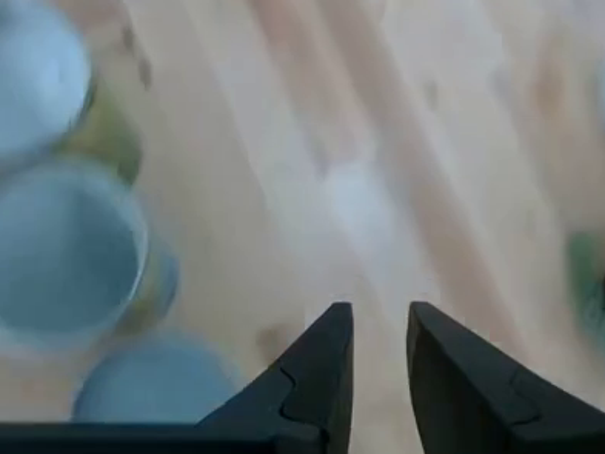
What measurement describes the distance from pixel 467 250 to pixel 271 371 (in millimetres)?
303

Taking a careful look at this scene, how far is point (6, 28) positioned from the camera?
19.9 centimetres

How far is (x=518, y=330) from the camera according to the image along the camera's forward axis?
0.344m

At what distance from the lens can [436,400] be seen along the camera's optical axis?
0.080 metres

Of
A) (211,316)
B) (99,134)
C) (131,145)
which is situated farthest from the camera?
(211,316)

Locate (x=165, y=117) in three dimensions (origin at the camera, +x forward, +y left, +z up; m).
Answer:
(0.342, 0.091, 0.073)

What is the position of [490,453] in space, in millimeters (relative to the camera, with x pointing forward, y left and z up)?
(60, -24, -28)

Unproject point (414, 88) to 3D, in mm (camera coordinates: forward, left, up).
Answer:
(365, -83, 102)

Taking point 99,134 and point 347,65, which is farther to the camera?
point 347,65

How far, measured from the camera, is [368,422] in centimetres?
32.4

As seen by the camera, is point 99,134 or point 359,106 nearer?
point 99,134

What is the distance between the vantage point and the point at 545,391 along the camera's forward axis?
6.4cm

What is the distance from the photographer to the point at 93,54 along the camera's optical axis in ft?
1.127

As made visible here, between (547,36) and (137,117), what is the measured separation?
31.6 centimetres

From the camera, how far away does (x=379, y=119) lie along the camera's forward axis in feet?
1.176

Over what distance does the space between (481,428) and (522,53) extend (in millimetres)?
386

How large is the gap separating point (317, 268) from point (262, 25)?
6.97 inches

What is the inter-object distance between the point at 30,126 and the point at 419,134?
25.2 cm

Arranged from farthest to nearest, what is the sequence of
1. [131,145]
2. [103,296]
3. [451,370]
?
[131,145] > [103,296] > [451,370]

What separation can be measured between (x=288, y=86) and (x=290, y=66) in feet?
0.050

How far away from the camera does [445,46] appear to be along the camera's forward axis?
37.4 centimetres

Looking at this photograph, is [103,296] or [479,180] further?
[479,180]

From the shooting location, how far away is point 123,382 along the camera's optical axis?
0.186 metres
